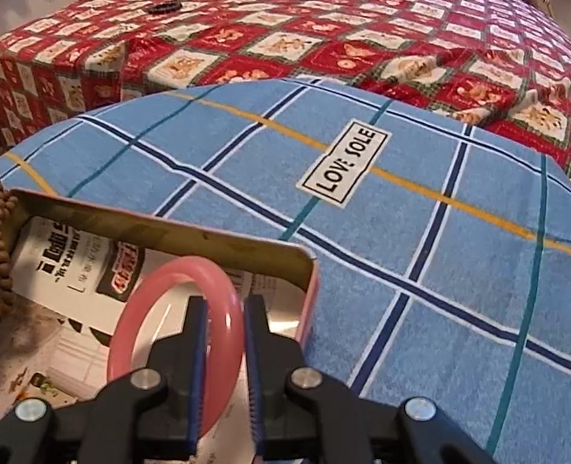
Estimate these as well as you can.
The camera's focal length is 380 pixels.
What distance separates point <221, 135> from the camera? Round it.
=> ~28cm
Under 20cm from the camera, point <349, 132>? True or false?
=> false
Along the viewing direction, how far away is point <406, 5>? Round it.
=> ~71cm
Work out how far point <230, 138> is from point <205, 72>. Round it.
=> ~20cm
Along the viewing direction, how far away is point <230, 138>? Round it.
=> ~28cm
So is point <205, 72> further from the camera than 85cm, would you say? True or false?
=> false
